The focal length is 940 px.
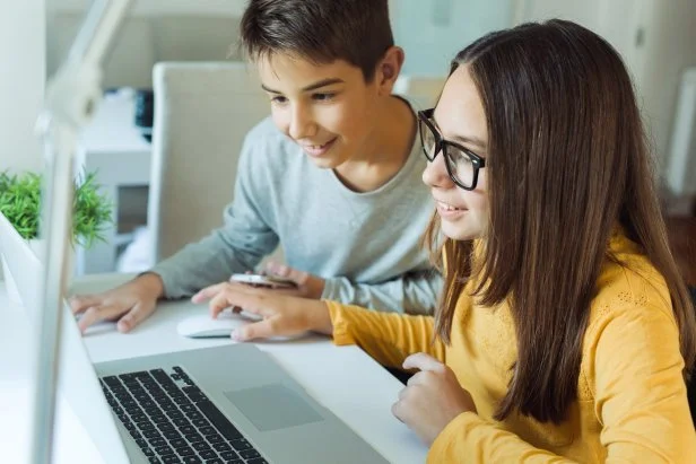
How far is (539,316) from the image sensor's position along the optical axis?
3.24 feet

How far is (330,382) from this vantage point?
1161 mm

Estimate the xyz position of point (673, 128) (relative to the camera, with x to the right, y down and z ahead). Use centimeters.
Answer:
(146, -47, 421)

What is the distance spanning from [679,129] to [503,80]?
3495mm

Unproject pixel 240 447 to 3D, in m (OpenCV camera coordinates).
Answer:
(-0.11, 0.22, 0.97)

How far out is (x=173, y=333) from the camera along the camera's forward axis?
1277mm

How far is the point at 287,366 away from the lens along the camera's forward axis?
120 cm

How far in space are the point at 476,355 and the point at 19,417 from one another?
21.1 inches

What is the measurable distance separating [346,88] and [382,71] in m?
0.12

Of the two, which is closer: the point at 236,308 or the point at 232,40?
the point at 236,308

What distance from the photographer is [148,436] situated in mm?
976

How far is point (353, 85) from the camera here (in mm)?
1360

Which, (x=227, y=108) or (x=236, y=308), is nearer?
(x=236, y=308)

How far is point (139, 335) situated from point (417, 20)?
89.9 inches

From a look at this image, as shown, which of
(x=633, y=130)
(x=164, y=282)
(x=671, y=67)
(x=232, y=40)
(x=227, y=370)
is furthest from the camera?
(x=671, y=67)

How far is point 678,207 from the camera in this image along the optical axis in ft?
13.9

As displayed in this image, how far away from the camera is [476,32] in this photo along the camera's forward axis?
351 cm

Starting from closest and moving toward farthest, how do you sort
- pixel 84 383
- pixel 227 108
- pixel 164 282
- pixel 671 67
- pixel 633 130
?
pixel 84 383 < pixel 633 130 < pixel 164 282 < pixel 227 108 < pixel 671 67

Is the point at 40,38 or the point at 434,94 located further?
the point at 434,94

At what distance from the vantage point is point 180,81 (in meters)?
1.85

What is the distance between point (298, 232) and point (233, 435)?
603 mm

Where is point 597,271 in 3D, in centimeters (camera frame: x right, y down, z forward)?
(26, 4, 97)

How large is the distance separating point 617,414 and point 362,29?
0.72m
